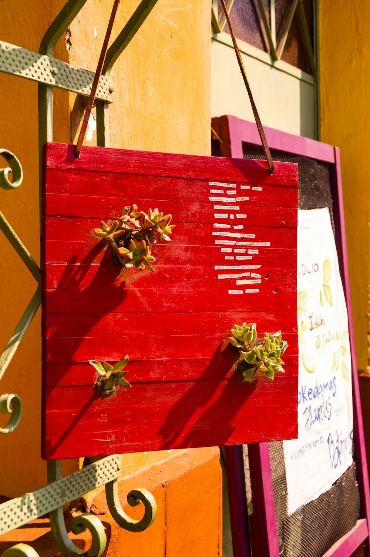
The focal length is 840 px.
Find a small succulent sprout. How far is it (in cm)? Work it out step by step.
Position in the image: (258, 352)
Edge pixels: (234, 328), (278, 372)
Size in the image = √((278 - 234)² + (372 - 328)²) = 62 px
Actual size ≈ 9.4 cm
Depth = focal length × actual size / size in the image = 840 × 9.4 / 62 = 127.4 cm
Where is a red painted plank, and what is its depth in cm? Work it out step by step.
Position in the image: (164, 302)
Edge pixels: (151, 449), (178, 155)
Size in the image = √((178 - 151)² + (449 - 155)²) = 295 px
Actual size ≈ 43.5 cm
Depth = focal length × actual size / size in the image = 840 × 43.5 / 295 = 123.9 cm
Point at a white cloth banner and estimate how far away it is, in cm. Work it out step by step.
Position in the image: (319, 366)
Edge pixels: (314, 498), (321, 210)
Size in the image = √((321 - 314)² + (498 - 210)²) = 288 px
Actual size ≈ 73.4 cm
Depth = focal length × actual size / size in the image = 840 × 73.4 / 288 = 214.1 cm
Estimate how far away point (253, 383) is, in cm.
128.3
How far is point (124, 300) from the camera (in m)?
1.22
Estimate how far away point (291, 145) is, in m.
2.12
